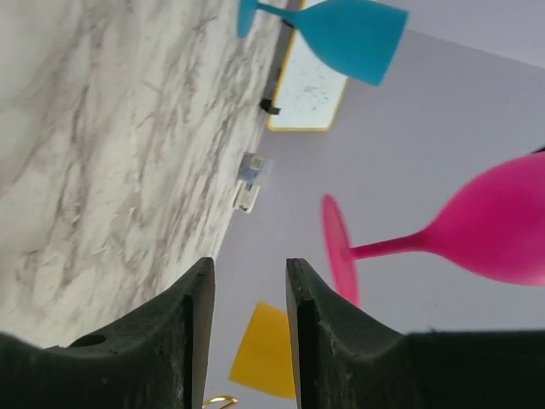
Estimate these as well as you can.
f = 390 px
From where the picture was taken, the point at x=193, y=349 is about 97 mm away.
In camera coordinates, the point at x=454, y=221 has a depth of 218 mm.
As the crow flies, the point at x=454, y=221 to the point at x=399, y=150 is 680 mm.
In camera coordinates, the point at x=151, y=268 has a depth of 401 mm.
